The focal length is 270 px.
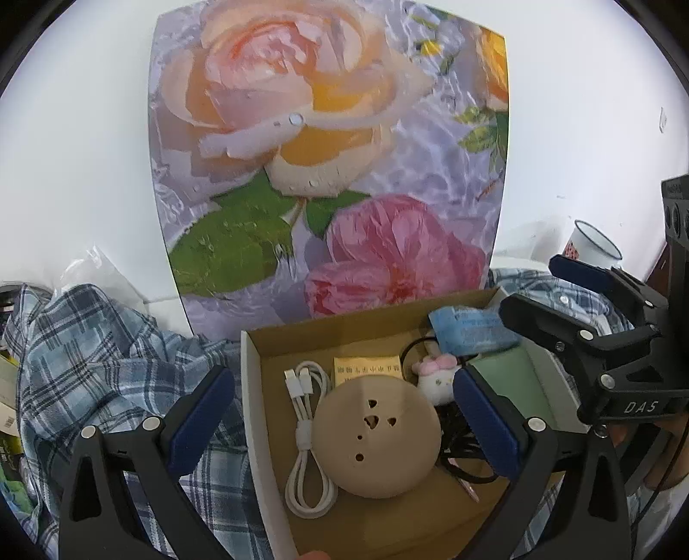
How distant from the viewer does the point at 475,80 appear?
146 millimetres

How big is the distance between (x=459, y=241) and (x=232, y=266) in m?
0.192

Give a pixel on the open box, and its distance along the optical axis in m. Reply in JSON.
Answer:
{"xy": [251, 387], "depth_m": 0.152}

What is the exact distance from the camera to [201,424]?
7.3 centimetres

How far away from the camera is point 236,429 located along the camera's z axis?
154 millimetres

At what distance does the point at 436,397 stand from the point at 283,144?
199 millimetres

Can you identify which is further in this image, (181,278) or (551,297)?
(551,297)

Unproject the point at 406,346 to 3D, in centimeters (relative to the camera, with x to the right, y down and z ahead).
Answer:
(5.3, 4.7, 21.7)

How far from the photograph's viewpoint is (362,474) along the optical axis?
122mm

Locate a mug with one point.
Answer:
(592, 248)

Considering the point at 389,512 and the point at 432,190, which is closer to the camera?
the point at 389,512

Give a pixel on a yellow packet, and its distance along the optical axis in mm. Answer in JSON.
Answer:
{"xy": [365, 365], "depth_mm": 184}

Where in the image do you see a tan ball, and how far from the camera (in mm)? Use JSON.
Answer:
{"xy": [374, 434], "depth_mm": 138}

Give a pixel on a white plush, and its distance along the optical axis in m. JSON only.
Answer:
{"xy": [435, 377], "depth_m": 0.170}

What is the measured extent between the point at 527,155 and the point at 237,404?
1.369 feet

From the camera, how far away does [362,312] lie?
0.197 meters

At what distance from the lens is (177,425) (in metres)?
0.062

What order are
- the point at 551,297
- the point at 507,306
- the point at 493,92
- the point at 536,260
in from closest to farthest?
1. the point at 507,306
2. the point at 493,92
3. the point at 551,297
4. the point at 536,260

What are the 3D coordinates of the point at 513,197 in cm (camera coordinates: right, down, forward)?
(23.3, -12.8, 29.4)

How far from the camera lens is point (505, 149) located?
0.597 feet

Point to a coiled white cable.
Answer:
[305,434]

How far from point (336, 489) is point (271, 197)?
7.68 inches

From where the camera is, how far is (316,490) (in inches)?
5.32
